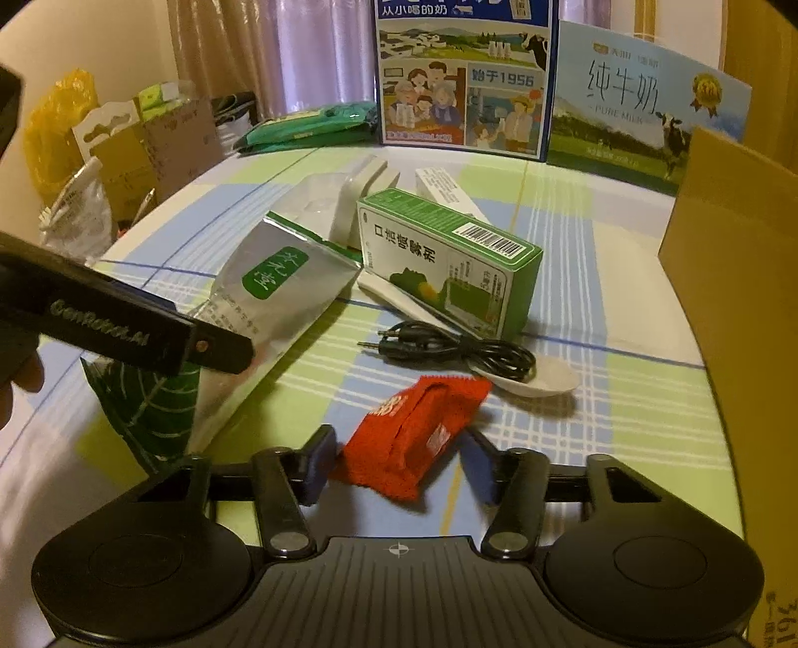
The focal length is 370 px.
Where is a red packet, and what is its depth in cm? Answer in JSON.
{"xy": [414, 433], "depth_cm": 14.1}
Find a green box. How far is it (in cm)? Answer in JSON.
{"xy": [449, 259], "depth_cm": 19.2}
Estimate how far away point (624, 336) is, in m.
0.21
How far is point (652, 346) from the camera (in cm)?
20.2
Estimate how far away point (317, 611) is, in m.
0.04
